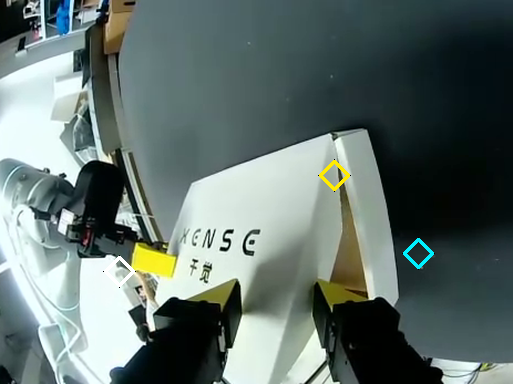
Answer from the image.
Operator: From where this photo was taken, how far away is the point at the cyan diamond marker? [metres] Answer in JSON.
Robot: {"answer_m": 0.134}
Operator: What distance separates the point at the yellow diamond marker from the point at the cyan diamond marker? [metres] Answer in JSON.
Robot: {"answer_m": 0.089}
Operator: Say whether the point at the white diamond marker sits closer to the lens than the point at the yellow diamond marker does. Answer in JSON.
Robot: {"answer": false}
